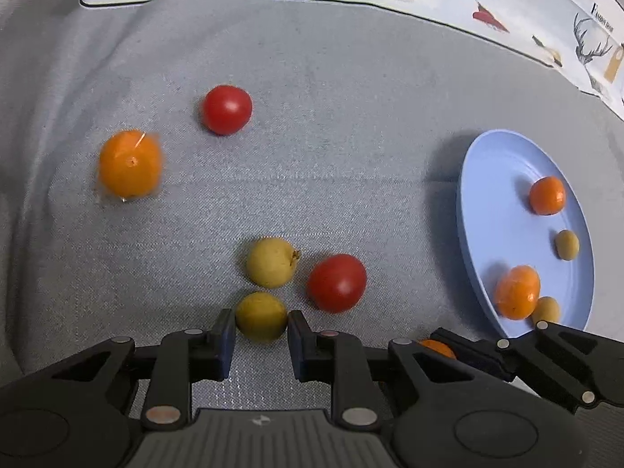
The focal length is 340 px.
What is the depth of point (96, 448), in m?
0.046
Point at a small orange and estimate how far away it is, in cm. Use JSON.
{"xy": [131, 159], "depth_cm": 16.3}
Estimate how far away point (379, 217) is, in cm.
21.3
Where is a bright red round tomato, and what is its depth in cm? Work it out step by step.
Position in the image: (338, 280)
Edge pixels: (313, 301), (363, 264)
Span in the image = √((363 − 313)² + (301 − 264)²) = 62 px
True span ≈ 3.4 cm
Depth = focal length × true span / span in the image = 340 × 3.4 / 62 = 18.6 cm
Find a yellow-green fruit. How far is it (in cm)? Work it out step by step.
Position in the image: (261, 314)
Edge pixels: (243, 299), (280, 335)
Span in the image = √((280 − 243)² + (335 − 299)²) = 52 px
True span ≈ 2.4 cm
Depth = focal length × true span / span in the image = 340 × 2.4 / 52 = 15.7 cm
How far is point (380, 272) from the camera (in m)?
0.202
